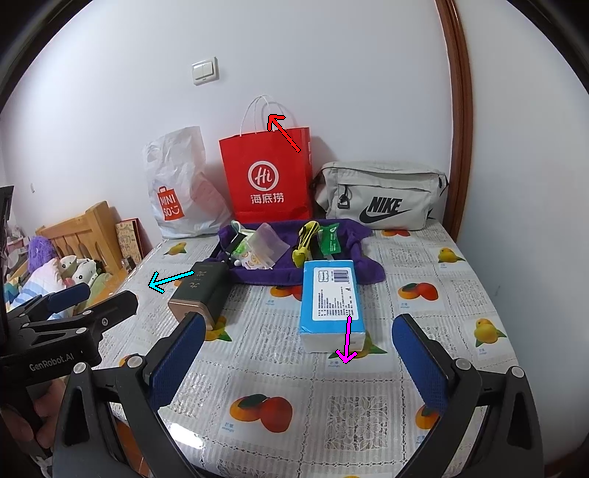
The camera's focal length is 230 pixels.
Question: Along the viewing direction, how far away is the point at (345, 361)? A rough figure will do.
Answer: 296 mm.

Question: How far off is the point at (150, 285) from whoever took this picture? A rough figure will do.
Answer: 468 mm.

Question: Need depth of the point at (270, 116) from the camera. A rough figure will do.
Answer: 596 mm.

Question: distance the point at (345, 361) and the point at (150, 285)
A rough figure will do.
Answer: 473 mm.

